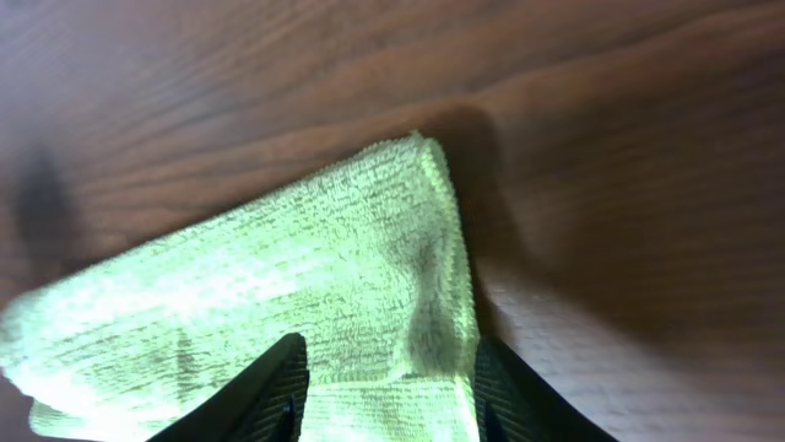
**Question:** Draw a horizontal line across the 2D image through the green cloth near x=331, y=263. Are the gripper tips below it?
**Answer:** Yes.

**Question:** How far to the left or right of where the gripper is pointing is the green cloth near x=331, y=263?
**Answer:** It comes to 2.0 cm to the left.

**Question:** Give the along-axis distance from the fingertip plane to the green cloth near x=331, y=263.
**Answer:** Approx. 5.1 cm.

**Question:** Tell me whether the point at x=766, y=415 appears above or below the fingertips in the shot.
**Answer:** The point at x=766, y=415 appears below the fingertips in the shot.

